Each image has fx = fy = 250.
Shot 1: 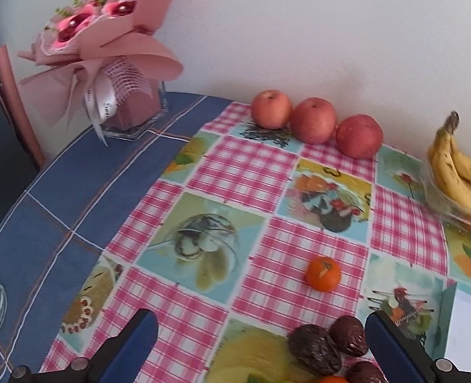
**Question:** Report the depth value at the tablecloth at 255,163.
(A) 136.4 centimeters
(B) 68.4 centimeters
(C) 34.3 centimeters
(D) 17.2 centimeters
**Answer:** C

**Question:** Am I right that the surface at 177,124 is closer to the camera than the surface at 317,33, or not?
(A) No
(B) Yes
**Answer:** A

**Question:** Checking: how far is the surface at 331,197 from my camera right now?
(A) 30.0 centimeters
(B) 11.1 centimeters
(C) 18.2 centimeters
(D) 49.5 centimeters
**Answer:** A

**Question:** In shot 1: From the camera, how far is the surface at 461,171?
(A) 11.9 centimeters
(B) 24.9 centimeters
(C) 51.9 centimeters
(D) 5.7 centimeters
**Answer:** B

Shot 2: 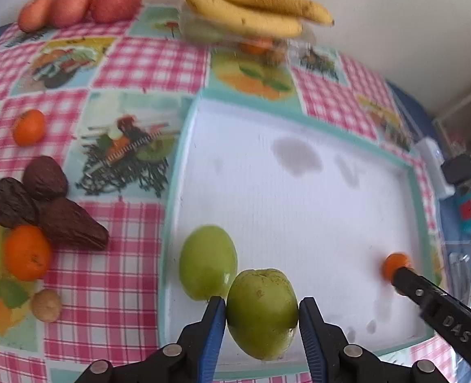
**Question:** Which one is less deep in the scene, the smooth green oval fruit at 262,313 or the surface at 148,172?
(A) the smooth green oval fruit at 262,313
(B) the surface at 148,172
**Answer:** A

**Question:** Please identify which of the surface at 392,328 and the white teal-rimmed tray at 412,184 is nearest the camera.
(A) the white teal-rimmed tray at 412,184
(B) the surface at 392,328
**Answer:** B

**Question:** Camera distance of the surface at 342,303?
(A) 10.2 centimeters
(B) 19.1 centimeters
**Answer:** B

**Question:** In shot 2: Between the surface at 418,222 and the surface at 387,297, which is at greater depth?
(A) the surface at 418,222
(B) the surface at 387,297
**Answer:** A

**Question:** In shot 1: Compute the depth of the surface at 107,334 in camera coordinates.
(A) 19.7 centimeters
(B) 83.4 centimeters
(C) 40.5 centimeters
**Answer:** A

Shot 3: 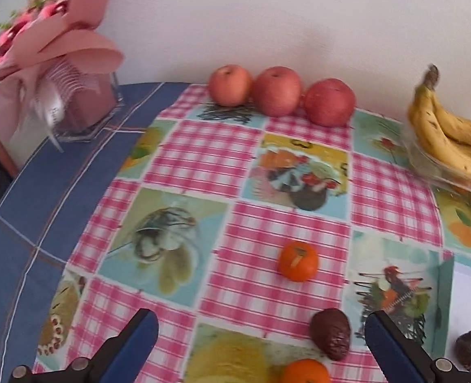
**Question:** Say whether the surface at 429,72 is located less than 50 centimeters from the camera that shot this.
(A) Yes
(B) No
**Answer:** A

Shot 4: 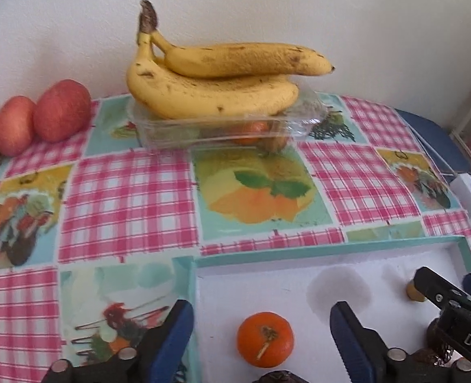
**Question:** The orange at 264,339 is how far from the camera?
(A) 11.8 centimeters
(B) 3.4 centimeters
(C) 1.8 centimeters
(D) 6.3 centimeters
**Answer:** A

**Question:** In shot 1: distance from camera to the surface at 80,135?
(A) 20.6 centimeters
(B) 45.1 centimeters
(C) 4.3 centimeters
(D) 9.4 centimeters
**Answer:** B

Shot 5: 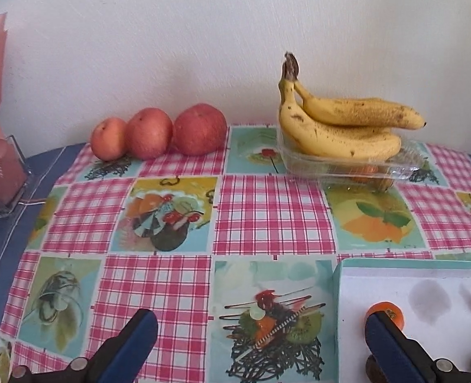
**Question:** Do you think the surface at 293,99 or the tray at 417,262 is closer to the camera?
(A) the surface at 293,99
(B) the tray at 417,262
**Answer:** B

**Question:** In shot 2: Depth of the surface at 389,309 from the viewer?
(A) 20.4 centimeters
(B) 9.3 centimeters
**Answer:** A

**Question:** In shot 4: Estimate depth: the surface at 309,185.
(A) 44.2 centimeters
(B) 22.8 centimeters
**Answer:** B

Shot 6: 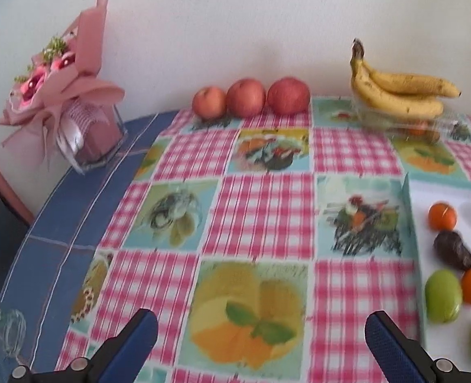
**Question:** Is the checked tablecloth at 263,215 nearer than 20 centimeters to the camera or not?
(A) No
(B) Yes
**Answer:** A

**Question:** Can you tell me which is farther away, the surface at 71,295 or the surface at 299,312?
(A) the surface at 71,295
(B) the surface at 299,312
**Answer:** A

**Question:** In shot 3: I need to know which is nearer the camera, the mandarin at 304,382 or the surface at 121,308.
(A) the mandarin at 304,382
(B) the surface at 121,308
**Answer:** A

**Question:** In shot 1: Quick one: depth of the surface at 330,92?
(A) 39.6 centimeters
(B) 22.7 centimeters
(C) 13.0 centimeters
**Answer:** A

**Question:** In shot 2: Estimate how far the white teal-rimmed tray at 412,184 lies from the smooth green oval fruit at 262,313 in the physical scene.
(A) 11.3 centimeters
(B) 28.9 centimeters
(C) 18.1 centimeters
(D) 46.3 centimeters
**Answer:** B

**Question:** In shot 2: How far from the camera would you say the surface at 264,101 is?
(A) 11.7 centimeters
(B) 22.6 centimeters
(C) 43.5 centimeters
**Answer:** B

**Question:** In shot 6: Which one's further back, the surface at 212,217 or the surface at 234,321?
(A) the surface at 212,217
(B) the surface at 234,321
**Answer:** A

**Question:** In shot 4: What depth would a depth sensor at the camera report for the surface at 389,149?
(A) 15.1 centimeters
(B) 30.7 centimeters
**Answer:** B

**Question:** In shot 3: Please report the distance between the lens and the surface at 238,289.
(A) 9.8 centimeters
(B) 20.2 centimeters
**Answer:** B

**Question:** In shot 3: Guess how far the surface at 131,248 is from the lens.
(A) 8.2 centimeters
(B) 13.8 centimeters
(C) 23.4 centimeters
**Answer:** C

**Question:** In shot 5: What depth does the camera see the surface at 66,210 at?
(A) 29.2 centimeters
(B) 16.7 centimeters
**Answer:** A

